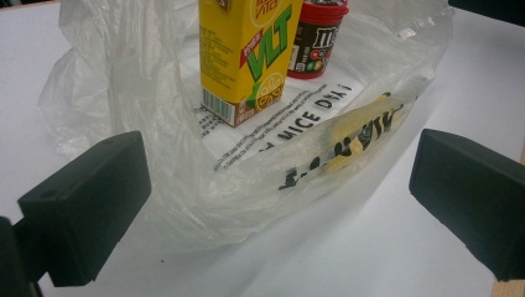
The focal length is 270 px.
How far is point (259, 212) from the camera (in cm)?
13.4
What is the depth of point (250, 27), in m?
0.170
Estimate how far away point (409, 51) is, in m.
0.280
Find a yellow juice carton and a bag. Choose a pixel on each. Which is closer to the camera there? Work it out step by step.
Yellow juice carton: pixel (248, 27), depth: about 16.8 cm
Bag: pixel (235, 176), depth: about 14.7 cm
Depths: 14.7 < 16.8
Closer: bag
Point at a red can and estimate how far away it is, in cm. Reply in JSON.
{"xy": [323, 12], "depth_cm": 23.4}
